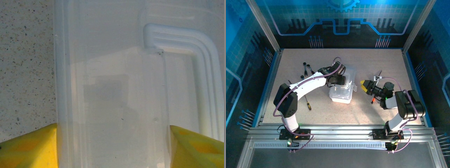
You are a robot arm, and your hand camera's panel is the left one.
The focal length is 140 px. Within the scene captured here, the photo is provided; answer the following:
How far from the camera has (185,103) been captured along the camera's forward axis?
0.725 feet

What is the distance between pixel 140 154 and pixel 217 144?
0.16 m

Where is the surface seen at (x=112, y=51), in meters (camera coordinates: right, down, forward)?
(0.001, -0.049, 0.208)

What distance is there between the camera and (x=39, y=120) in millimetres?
203

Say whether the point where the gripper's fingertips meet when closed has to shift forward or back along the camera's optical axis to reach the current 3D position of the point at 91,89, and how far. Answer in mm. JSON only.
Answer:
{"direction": "forward", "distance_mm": 112}

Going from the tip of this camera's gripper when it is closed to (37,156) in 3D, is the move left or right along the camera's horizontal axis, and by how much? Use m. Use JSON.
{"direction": "left", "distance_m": 0.033}

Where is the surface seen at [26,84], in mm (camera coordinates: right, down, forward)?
(-129, 2, 205)

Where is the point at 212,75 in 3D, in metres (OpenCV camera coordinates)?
(0.171, -0.014, 0.228)

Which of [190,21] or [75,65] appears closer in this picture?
[75,65]

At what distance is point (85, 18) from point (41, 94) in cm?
13.4

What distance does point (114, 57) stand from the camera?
20.8 cm

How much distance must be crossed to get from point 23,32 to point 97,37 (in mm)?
115

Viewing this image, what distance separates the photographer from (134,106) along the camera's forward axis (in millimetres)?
210

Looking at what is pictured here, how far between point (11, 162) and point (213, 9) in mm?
320

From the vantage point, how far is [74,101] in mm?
203

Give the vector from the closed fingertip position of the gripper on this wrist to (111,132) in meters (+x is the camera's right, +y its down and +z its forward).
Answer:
(-0.002, 0.039, 0.110)

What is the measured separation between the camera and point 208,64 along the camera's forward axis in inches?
8.94

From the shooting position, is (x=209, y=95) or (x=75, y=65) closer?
(x=75, y=65)

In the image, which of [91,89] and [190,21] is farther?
[190,21]

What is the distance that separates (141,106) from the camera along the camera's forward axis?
0.21 meters

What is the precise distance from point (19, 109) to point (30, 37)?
0.11 m

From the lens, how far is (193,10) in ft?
0.74

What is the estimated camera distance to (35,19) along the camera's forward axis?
0.694 feet

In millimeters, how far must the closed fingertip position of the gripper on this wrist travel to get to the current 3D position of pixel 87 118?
118

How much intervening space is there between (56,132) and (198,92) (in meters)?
0.23
